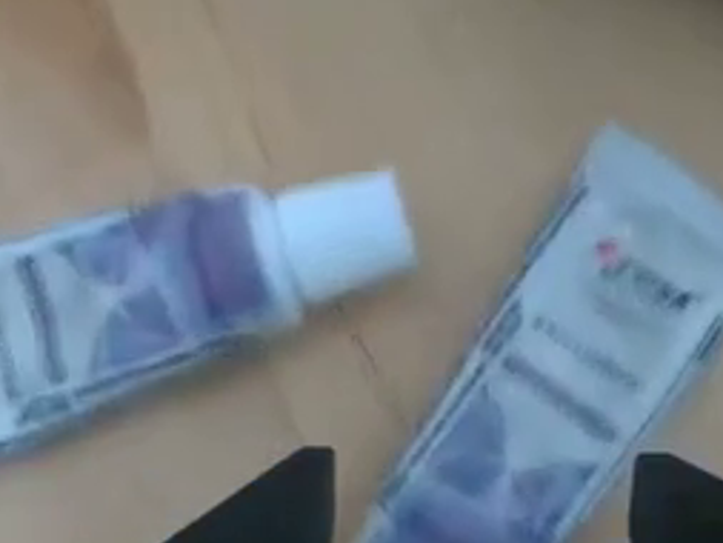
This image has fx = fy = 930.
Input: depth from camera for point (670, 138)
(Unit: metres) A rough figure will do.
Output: 0.16 metres.
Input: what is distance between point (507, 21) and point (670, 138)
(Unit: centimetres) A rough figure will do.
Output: 3 centimetres.
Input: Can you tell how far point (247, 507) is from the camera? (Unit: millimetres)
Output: 87 millimetres.
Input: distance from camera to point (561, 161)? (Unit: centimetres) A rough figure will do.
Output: 16 centimetres.
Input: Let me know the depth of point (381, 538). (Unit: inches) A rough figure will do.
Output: 5 inches.
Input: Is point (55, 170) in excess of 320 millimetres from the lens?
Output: No.
